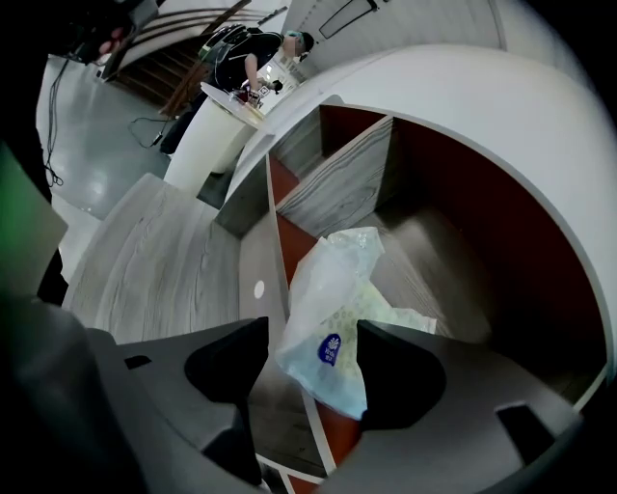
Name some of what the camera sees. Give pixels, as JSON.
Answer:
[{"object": "pack", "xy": [332, 310]}]

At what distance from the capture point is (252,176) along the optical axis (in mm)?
443

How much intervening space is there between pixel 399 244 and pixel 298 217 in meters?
0.165

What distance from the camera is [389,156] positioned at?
0.174 meters

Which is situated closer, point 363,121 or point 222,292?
point 363,121

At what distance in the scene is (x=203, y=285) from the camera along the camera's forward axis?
14.21 inches

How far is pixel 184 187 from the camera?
0.785 metres

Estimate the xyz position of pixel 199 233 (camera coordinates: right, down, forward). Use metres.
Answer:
(-0.376, -0.041, 0.427)

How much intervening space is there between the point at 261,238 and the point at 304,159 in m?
0.301

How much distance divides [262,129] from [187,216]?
2.644 ft

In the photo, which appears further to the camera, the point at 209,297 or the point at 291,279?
the point at 209,297

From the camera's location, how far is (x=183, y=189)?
790 mm

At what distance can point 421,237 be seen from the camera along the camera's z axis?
18.5 centimetres

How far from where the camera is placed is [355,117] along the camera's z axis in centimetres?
23.3

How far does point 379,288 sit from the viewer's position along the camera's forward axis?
0.654 feet

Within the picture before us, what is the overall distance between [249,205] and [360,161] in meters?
0.453

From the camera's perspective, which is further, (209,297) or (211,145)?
(211,145)

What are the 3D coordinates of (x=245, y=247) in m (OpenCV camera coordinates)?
(-0.248, 0.005, 0.538)
